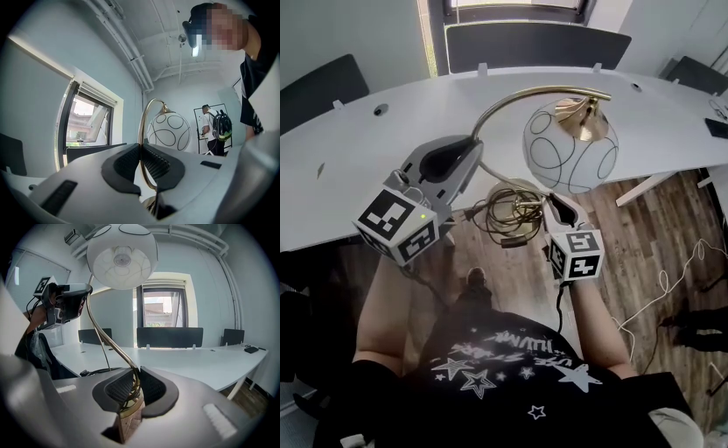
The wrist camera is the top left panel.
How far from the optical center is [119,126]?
1061mm

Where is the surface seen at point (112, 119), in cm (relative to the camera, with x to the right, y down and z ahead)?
(-51.0, 14.0, 116.2)

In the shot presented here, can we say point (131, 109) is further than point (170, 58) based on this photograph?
No

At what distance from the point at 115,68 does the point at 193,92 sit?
2.54 meters

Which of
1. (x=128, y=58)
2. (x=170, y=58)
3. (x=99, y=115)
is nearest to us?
(x=99, y=115)

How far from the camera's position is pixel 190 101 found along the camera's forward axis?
192.0 centimetres

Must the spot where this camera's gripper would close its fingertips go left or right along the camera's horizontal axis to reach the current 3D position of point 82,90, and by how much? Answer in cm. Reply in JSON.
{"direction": "left", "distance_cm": 74.4}

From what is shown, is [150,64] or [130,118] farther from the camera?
[150,64]

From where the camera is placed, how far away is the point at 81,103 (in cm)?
77.5

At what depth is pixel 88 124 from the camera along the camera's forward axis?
35.35 inches

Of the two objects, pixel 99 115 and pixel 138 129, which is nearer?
pixel 99 115

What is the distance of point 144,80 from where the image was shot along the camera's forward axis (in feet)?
6.34

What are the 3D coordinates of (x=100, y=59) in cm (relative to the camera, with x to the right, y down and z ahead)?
(-59.0, -78.4, 73.3)

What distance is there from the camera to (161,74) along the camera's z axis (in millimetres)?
2357

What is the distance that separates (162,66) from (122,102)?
218.9 cm

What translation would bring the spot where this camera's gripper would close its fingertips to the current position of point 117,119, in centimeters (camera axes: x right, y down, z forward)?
(-40.0, 8.0, 101.0)

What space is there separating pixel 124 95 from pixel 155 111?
133.9cm

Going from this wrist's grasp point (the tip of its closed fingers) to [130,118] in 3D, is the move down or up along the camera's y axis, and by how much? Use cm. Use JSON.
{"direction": "down", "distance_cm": 6.8}

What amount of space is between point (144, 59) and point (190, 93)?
2.02 m

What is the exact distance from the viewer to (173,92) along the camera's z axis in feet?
7.29

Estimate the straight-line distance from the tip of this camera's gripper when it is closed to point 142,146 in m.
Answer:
0.01

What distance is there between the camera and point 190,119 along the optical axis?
1.80m

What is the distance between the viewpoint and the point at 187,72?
6.706 ft

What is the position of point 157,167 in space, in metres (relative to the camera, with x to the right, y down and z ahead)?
(0.022, 0.070, 0.067)

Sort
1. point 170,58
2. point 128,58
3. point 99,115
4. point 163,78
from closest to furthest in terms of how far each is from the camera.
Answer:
point 99,115 → point 128,58 → point 170,58 → point 163,78

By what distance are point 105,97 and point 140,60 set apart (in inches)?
46.38

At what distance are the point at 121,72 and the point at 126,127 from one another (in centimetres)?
112.1
